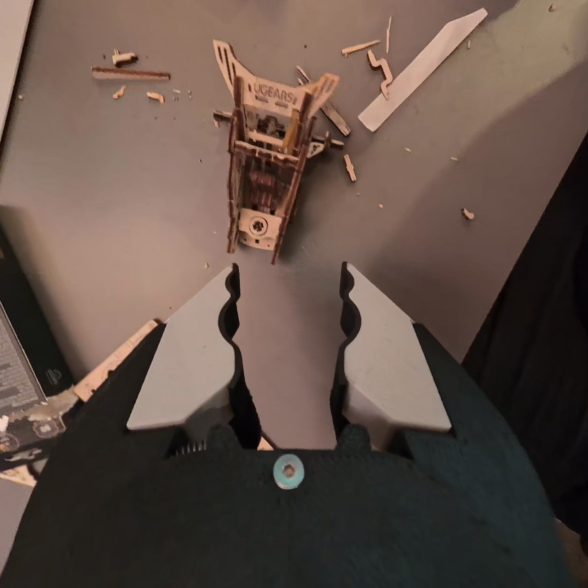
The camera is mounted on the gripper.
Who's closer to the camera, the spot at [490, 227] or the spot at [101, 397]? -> spot at [101, 397]
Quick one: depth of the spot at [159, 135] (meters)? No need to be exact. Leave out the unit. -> 0.19
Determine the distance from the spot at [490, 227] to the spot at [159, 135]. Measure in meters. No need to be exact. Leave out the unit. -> 0.25
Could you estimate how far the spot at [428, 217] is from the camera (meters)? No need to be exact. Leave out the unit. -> 0.19
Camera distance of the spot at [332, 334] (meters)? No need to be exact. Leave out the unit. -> 0.20
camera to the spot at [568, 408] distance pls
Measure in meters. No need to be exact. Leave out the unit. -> 0.20
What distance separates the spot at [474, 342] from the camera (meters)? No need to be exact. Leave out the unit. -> 0.21
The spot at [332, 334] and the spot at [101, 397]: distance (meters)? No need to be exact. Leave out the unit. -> 0.16
